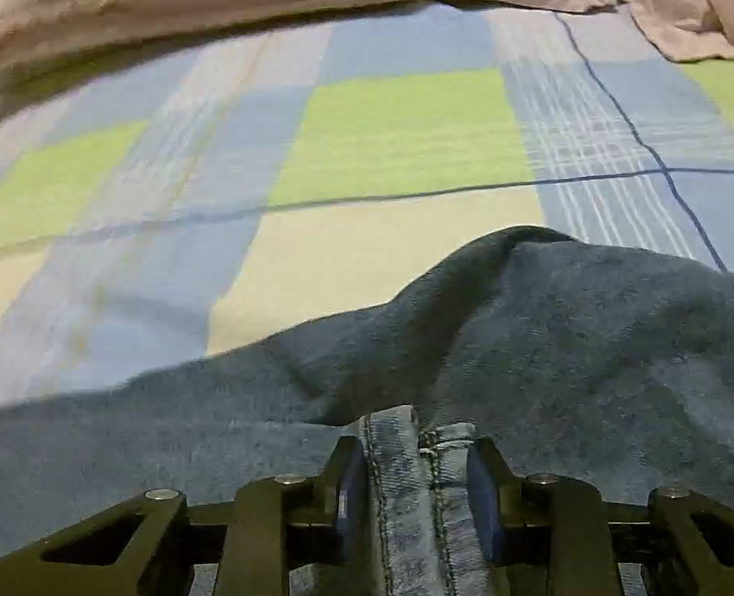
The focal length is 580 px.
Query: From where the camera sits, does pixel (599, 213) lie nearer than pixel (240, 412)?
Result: no
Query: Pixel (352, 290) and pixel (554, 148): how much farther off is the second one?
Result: 6.7cm
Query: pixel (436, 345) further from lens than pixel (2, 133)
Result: no
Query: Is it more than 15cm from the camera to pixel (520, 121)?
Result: yes
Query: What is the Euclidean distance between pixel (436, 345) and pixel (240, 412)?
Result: 5.4cm
